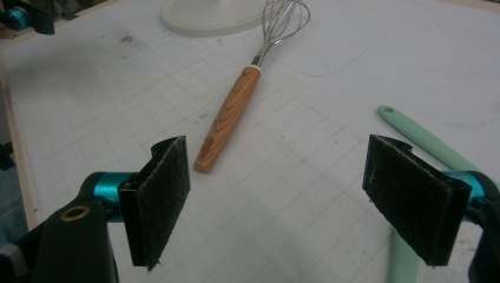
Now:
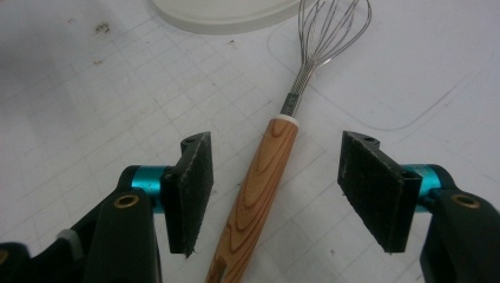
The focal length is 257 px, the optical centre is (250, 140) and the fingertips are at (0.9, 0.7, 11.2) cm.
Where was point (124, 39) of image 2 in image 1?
[143, 44]
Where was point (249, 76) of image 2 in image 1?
[231, 56]
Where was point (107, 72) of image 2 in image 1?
[131, 62]
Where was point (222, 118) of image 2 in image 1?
[212, 79]
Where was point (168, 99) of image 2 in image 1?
[174, 72]
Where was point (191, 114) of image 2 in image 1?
[191, 79]
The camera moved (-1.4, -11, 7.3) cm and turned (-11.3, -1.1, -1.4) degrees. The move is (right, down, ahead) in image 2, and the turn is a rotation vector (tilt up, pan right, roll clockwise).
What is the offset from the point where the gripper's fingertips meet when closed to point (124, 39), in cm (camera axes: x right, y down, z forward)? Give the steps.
Match in image 1: (143, 44)
Lens distortion: small
With the camera's turn undone = (143, 44) rotated by (11.3, 1.1, 1.4) degrees = (141, -21)
Shift in y = -21 - 39 = -60 px
Pixels from centre = -21 - 140 = -161 px
Depth = (focal length * move down - pixels from centre * move ahead) / shift = (257 * (-11) - (-161) * 7.3) / (-60) = (-2827 - (-1175.3)) / (-60) = -1651.7 / (-60) = 27.5 cm
Right of the camera ~ -13.6 cm
Down from the camera ~ -11.0 cm
From the fingertips = (right, down, depth) - fingertips = (-13.6, -11.0, 27.5) - (0.9, 0.7, 11.2) = (-14.5, -11.7, 16.3) cm
If I closed now, would that point be between the fingertips? no
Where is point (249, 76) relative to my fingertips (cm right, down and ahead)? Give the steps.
Match in image 1: (231, 56)
Lens distortion: small
With the camera's turn undone = (231, 56) rotated by (11.3, 1.1, 1.4) degrees = (237, -5)
Shift in y = -5 - 76 = -81 px
Pixels from centre = -5 - 140 = -145 px
Depth = (focal length * move down - pixels from centre * move ahead) / shift = (257 * (-11) - (-145) * 7.3) / (-81) = (-2827 - (-1058.5)) / (-81) = -1768.5 / (-81) = 21.8 cm
Right of the camera = (x - centre x) * depth / focal length = (249 - 250) * 21.8 / 257 = -0.1 cm
Down from the camera = (y - centre y) * depth / focal length = (76 - 140) * 21.8 / 257 = -5.4 cm
From the fingertips = (right, down, depth) - fingertips = (-0.1, -5.4, 21.8) - (0.9, 0.7, 11.2) = (-1.0, -6.1, 10.6) cm
If I closed now, would that point be between the fingertips? no
